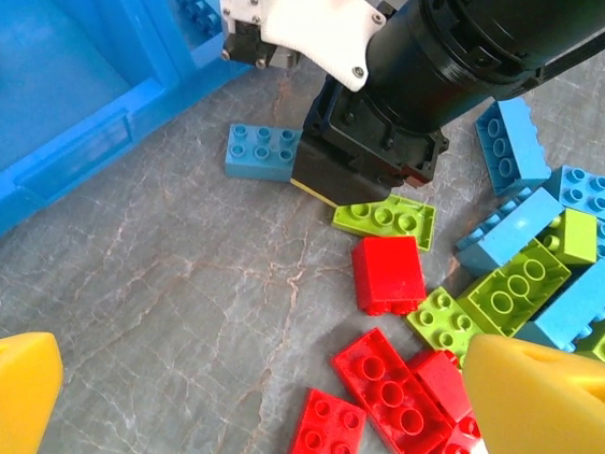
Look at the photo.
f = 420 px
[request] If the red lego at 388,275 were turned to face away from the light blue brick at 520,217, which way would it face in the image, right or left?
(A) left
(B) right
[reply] A
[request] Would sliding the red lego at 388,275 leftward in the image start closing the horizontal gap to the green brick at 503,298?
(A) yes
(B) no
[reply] B
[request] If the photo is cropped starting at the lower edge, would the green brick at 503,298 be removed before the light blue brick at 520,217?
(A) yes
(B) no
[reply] A
